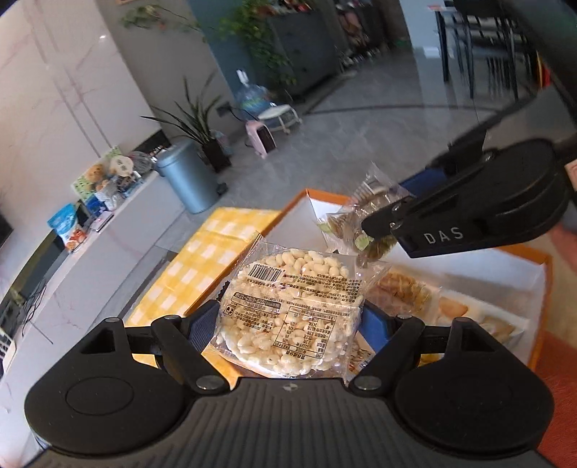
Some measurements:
From the viewpoint of this photo, the spot at (202, 260) is 0.47 m away.
Relative to the camera, the spot at (264, 84) sits at a depth of 2.19 m.
In terms of distance to the camera, between the spot at (442, 330) and the spot at (303, 54) the larger belongs to the spot at (303, 54).
The depth at the spot at (243, 74) is 1.88 m.
The distance of the spot at (243, 74) from the spot at (442, 330) is about 2.32 m.
The spot at (497, 87) lies at a distance from the spot at (303, 54) of about 1.90 m.
